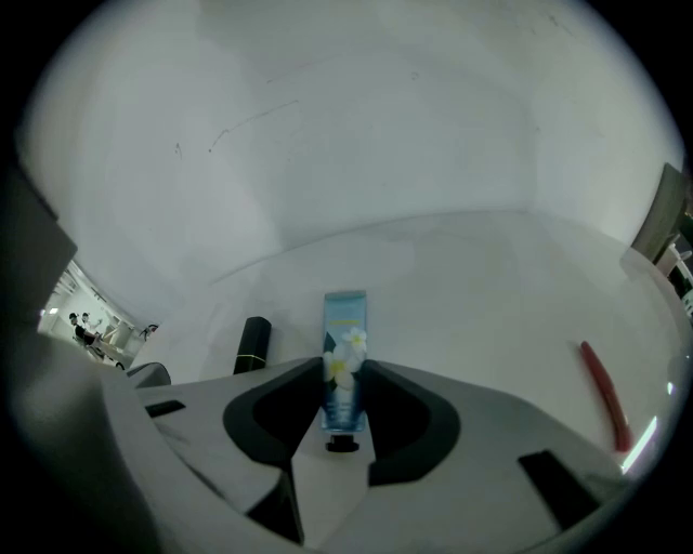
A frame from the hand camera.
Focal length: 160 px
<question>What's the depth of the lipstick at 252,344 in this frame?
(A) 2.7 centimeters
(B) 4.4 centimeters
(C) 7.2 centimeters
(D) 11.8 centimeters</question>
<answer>(D)</answer>
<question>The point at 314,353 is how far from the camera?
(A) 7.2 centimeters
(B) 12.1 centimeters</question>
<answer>(B)</answer>
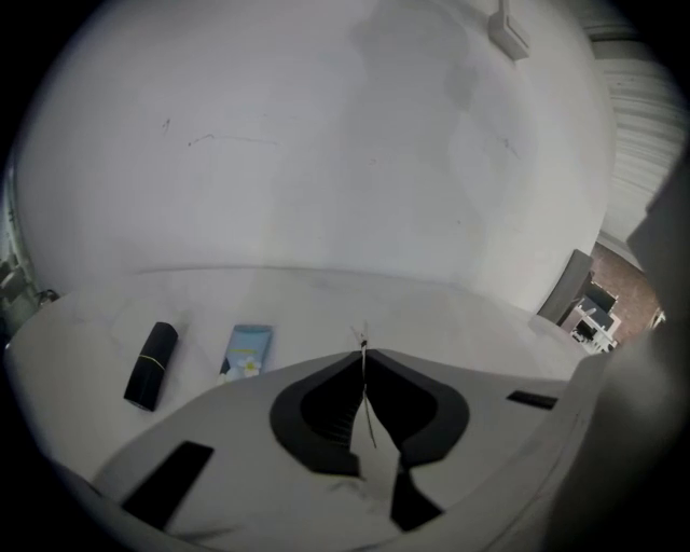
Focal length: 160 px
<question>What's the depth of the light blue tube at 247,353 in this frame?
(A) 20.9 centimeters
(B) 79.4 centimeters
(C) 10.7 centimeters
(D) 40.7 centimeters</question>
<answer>(C)</answer>
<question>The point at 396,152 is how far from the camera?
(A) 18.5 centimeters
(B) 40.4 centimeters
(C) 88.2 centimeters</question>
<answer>(A)</answer>
